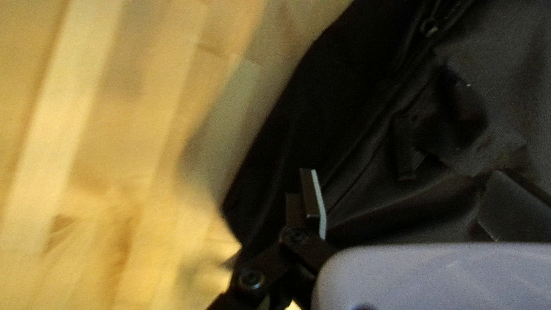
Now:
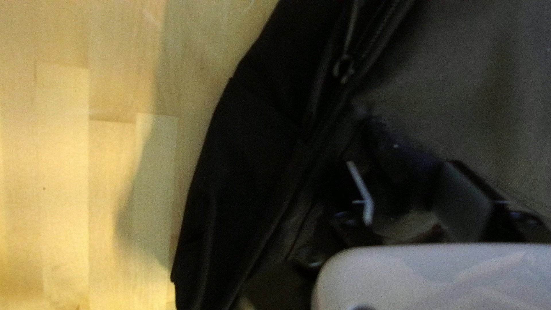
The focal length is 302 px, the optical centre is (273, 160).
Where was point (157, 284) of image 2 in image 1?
[203, 216]
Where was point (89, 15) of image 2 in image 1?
out of view
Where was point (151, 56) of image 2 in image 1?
[255, 10]
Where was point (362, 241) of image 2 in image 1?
on the gripper
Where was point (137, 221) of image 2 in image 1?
[205, 148]
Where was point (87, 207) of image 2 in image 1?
[170, 122]
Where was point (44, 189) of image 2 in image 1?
[142, 94]
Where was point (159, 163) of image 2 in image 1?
[237, 101]
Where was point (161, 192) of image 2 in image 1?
[232, 127]
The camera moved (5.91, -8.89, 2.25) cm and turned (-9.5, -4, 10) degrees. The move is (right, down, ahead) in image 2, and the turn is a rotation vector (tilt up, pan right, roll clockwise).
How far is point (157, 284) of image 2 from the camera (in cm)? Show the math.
Match in image 1: (203, 216)
Lens distortion: small
Corrected for the turn = (203, 216) rotated by (9.5, 4, -10) degrees = (232, 174)
Shift in y = 174 - 284 = -110 px
Pixels from centre = 174 - 160 = 14 px
Depth = (focal length * move down - pixels from centre * move ahead) / shift = (302 * (-8.89) - 14 * 2.25) / (-110) = (-2684.78 - 31.5) / (-110) = -2716.28 / (-110) = 24.7 cm
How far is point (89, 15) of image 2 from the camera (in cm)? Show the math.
Match in image 1: out of view, so can't triangulate
Depth ≈ 18.4 cm
